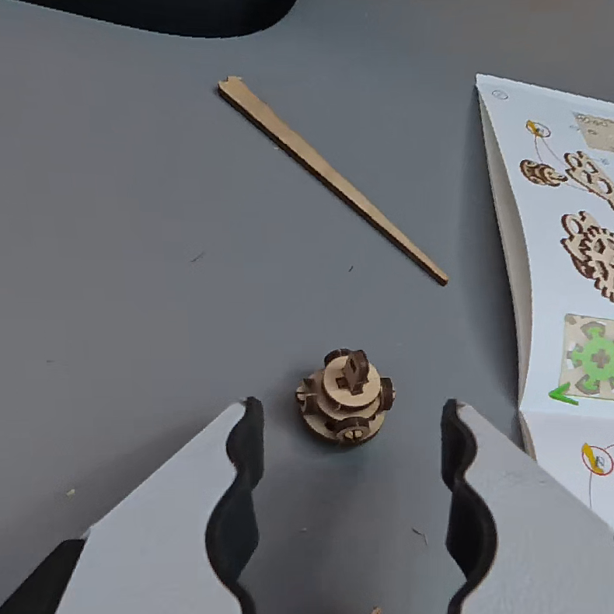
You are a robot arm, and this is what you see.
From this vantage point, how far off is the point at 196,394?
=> 171 millimeters
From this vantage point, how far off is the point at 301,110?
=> 245 millimeters
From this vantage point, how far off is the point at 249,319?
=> 188 millimeters
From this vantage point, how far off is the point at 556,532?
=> 85 millimeters
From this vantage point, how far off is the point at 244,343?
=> 183 millimeters
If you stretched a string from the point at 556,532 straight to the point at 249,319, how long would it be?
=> 119 millimeters
